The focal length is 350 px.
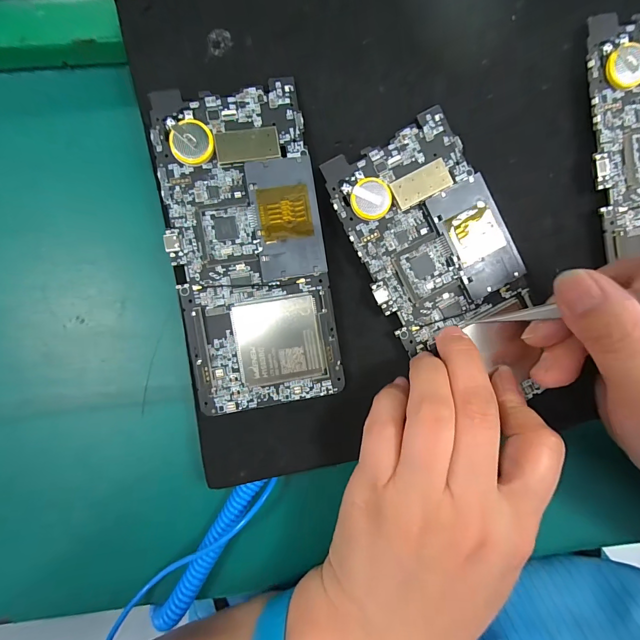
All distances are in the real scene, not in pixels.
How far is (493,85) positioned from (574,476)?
23.1 centimetres

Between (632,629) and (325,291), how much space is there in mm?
216

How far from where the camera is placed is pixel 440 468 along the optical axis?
0.440 feet

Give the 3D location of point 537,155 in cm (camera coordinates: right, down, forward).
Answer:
(11.5, -8.7, 18.5)

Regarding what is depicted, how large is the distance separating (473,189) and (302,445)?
0.510ft

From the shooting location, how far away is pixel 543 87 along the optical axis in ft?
0.590

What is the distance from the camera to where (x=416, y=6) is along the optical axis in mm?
171

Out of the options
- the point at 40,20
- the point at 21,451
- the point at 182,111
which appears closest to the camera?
the point at 182,111

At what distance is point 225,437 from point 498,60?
0.234m

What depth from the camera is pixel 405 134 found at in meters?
0.175

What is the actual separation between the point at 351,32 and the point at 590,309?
0.550 ft

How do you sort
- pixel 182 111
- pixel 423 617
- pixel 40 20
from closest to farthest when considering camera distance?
1. pixel 423 617
2. pixel 182 111
3. pixel 40 20

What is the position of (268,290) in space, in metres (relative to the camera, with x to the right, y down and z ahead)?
(-0.026, -0.015, 0.174)

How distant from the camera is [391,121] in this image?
17.9cm

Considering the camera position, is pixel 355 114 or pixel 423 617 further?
pixel 355 114

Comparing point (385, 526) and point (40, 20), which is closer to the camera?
point (385, 526)

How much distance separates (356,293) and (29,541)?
2.918 ft

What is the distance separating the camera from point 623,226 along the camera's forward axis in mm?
182

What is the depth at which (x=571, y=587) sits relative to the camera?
0.595 ft

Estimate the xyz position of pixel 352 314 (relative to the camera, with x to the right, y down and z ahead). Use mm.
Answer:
(17, -3, 185)

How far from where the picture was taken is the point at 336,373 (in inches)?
7.03

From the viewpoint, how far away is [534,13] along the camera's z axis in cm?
17.4
